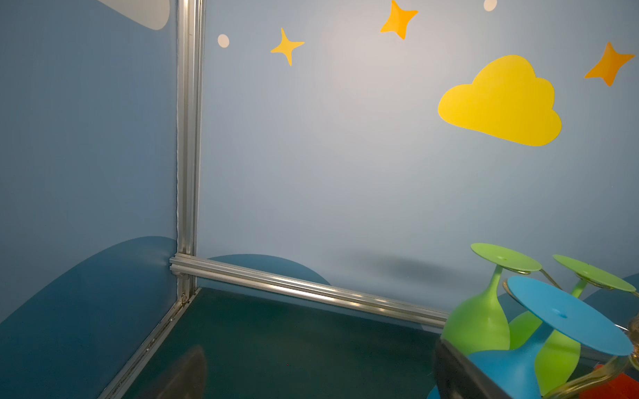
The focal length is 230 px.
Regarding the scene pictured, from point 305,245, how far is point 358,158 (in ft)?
0.733

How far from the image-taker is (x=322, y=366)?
45.1 cm

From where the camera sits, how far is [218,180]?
520 mm

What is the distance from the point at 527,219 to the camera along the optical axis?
1.759 ft

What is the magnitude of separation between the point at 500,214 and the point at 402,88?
346mm

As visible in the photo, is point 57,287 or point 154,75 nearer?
point 57,287

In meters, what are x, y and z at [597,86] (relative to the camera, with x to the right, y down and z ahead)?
(0.516, -0.195, 0.462)

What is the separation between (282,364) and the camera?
43.7 cm

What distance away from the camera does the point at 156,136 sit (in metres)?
0.424

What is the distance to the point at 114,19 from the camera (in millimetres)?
321

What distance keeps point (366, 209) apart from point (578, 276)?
0.332 m

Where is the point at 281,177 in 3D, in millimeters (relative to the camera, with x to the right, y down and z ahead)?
(-83, -41, 516)

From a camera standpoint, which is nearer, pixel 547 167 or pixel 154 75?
pixel 154 75

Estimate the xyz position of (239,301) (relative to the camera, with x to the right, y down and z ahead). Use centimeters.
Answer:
(-19.4, 23.4, 55.2)

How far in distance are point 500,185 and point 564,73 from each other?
0.678 ft

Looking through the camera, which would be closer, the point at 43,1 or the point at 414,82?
the point at 43,1

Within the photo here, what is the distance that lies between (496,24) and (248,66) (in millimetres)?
447

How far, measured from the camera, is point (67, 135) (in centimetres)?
27.9

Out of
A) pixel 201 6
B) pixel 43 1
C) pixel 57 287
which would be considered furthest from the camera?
pixel 201 6

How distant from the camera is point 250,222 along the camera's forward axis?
0.546 m

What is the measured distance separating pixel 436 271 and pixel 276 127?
493mm

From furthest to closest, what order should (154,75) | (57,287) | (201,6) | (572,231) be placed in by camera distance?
(572,231), (201,6), (154,75), (57,287)

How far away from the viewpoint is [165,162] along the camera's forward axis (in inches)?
17.83
